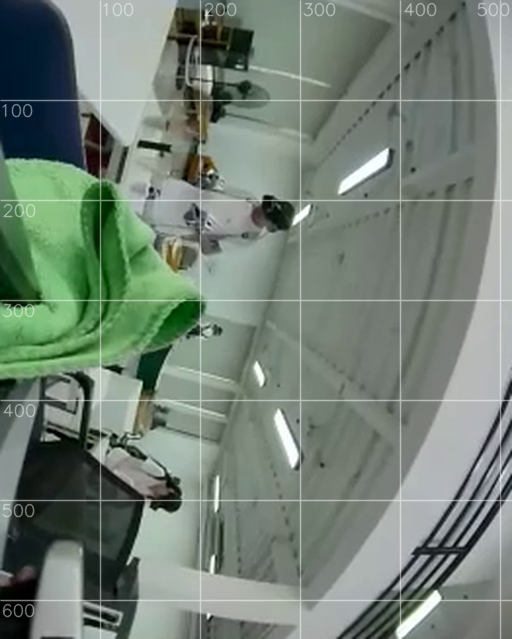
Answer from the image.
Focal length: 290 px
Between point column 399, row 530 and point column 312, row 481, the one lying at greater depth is point column 312, row 481.
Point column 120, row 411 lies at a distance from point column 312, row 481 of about 2.67 m.
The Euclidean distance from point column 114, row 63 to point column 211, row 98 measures 4.92 m.
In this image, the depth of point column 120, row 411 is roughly 3.72 m.
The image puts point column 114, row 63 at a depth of 0.45 m.
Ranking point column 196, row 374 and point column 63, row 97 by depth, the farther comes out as point column 196, row 374.
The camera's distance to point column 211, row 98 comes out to 4.25 m.
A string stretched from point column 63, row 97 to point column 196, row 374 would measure 5.41 m.
